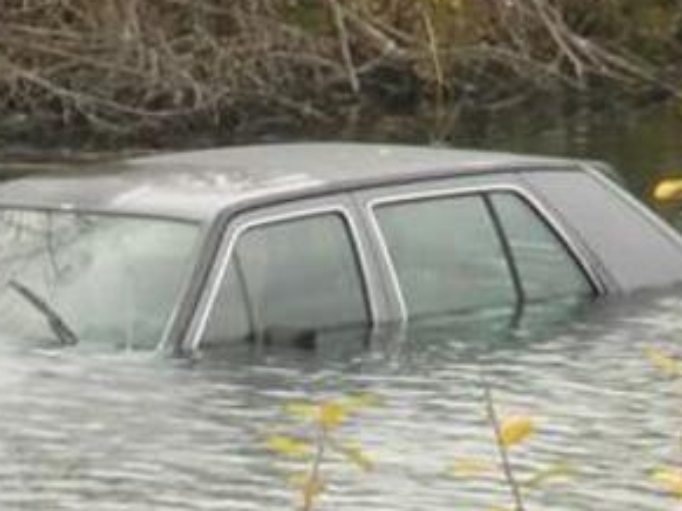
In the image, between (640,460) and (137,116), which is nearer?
(640,460)

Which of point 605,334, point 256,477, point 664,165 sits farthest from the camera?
point 664,165

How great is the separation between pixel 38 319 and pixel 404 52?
70.7 ft

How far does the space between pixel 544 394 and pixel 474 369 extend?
900mm

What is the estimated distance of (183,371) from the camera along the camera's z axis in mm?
33116

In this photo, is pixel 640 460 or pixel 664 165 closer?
pixel 640 460

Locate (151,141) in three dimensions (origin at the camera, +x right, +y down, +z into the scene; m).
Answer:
(-1.18, -0.70, 54.42)

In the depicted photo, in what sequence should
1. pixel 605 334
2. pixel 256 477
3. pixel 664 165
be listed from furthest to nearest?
pixel 664 165 → pixel 605 334 → pixel 256 477

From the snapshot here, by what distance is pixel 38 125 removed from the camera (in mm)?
54620

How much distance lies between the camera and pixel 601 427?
104ft

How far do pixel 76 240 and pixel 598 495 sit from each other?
565 cm

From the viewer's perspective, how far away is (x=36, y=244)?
3451cm

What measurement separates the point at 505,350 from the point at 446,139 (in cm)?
2092

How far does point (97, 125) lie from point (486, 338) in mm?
18254

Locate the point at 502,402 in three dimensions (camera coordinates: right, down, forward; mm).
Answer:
(602, 545, 32714)

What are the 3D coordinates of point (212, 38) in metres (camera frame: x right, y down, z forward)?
(-0.81, -1.37, 55.47)

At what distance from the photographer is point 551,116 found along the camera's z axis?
58.8 m

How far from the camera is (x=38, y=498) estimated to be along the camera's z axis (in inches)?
1123

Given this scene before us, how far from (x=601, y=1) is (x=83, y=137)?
36.0ft

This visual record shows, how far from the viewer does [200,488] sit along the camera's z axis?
28.8 metres

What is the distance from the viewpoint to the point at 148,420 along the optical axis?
31150 mm

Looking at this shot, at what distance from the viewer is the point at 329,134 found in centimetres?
5613

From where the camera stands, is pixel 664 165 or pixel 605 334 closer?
pixel 605 334
